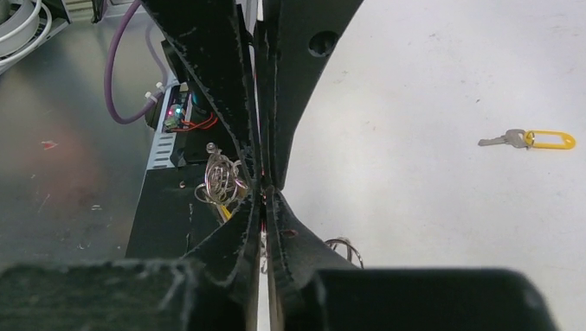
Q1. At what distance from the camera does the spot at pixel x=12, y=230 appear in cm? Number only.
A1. 40.4

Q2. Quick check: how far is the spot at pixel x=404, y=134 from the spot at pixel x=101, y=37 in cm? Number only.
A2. 52.2

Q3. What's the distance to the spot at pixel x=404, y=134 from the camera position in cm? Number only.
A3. 43.5

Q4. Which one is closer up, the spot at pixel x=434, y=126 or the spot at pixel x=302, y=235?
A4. spot at pixel x=302, y=235

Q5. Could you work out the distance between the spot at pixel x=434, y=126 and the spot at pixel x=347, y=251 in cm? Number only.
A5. 18.5

